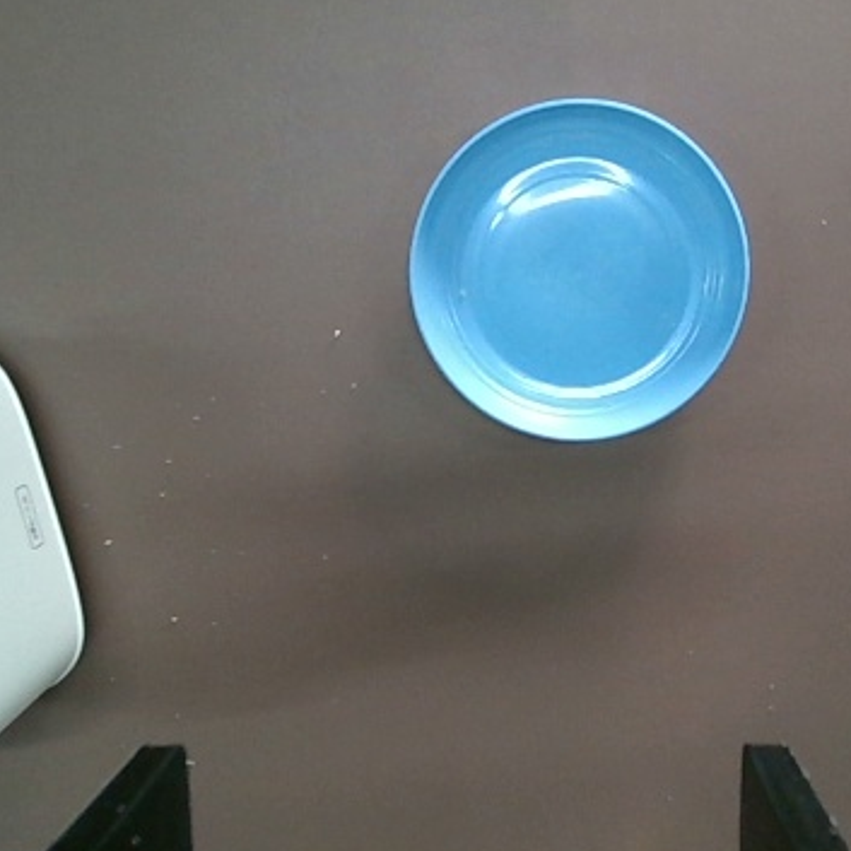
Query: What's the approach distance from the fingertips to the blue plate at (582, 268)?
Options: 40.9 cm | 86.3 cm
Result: 40.9 cm
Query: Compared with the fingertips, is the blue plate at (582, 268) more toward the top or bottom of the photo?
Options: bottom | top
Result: top
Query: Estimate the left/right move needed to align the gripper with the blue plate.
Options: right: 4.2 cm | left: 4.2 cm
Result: right: 4.2 cm
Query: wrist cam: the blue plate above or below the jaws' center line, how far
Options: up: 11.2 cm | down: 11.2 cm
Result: up: 11.2 cm
